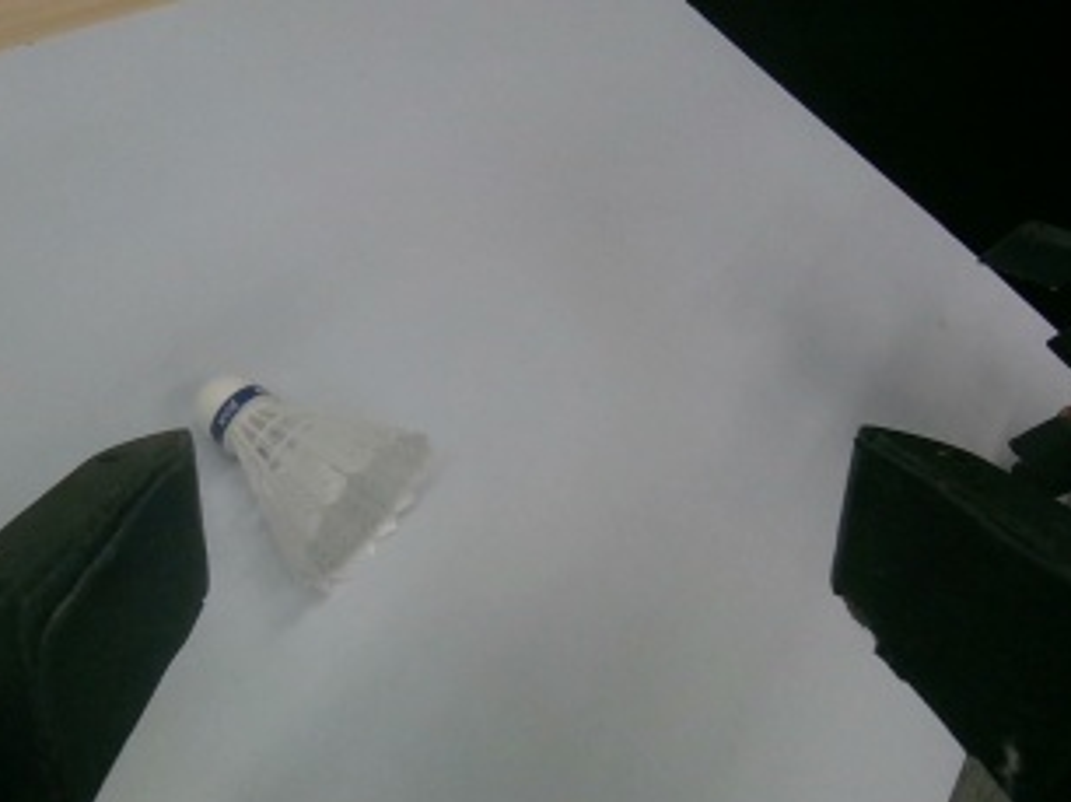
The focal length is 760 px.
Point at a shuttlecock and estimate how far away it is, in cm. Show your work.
Position in the image: (316, 474)
Endpoints: (277, 551), (320, 407)
Size in the image = sqrt((320 - 277)**2 + (551 - 407)**2) = 150 px
Physical size ~ 4.9 cm
Depth = focal length * physical size / size in the image = 760 * 4.9 / 150 = 24.8 cm
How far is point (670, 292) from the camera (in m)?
0.390
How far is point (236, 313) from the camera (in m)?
0.304
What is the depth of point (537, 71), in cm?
43.5
